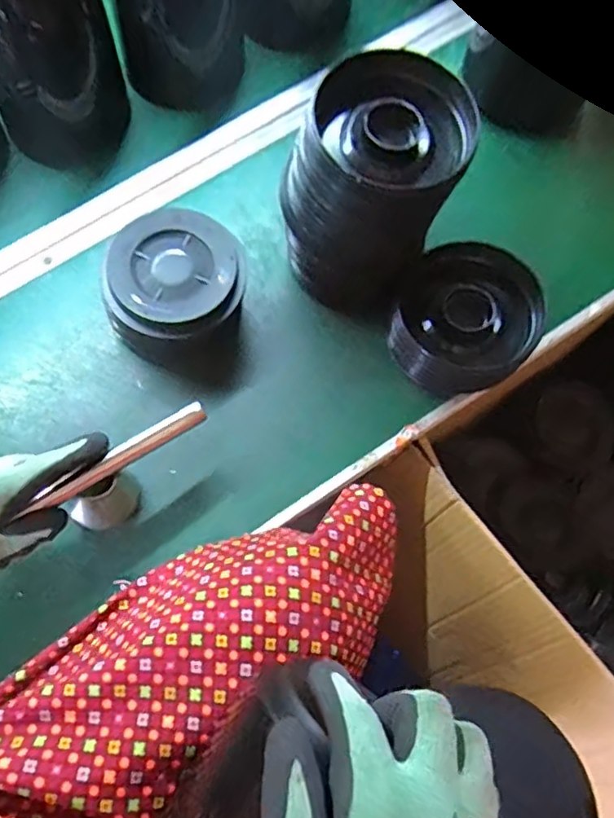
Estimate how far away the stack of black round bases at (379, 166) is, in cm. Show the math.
Opposite edges: (431, 58), (312, 297)
Physical span ≈ 22.4 cm
Apparent span = √((431 − 312)² + (297 − 58)²) = 267 px
Focal length ≈ 610 px
Distance from the camera = focal length × physical span ÷ apparent span = 610 × 22.4 ÷ 267 = 51.2 cm
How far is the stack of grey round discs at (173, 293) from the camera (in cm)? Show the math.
Opposite edges: (169, 208), (169, 361)
Physical span ≈ 13.7 cm
Apparent span = 361 − 208 = 153 px
Distance from the camera = focal length × physical span ÷ apparent span = 610 × 13.7 ÷ 153 = 54.6 cm
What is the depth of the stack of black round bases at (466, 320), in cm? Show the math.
Opposite edges: (389, 323), (545, 322)
Physical span ≈ 13.8 cm
Apparent span = √((545 − 389)² + (323 − 322)²) = 156 px
Distance from the camera = focal length × physical span ÷ apparent span = 610 × 13.8 ÷ 156 = 54.0 cm
